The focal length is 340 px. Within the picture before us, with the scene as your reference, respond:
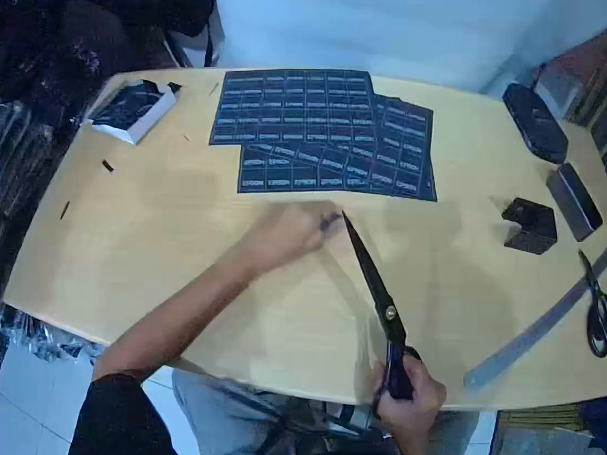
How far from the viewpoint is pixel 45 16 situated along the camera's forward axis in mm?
598

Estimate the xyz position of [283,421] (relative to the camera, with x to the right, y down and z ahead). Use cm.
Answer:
(-2.2, 36.9, 56.5)

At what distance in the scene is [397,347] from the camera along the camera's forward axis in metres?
0.35

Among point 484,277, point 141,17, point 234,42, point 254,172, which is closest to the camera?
point 484,277

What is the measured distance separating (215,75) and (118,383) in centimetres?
61.2

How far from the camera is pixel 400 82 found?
69.5 centimetres

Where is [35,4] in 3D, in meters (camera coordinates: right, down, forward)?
(-0.705, -0.649, 0.556)

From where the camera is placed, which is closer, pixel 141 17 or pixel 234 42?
pixel 234 42

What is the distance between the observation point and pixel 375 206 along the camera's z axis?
47.6cm

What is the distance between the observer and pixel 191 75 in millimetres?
649

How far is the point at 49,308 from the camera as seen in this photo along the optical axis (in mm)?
423

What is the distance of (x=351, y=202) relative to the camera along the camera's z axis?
481 millimetres

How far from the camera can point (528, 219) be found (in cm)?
44.8

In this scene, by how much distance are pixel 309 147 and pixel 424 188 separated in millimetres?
195

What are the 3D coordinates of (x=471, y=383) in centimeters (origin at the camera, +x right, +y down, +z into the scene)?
(23.2, 19.9, 37.0)

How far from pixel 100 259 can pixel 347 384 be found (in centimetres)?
39.8

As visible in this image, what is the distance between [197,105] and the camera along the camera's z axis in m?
0.59

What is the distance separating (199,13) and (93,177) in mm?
633

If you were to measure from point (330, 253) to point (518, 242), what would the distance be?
30.6 cm

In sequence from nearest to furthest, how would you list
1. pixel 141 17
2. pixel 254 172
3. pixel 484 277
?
1. pixel 484 277
2. pixel 254 172
3. pixel 141 17

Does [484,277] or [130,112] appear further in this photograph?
[130,112]

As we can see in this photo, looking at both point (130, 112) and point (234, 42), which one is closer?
point (130, 112)

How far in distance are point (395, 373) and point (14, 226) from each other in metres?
0.64
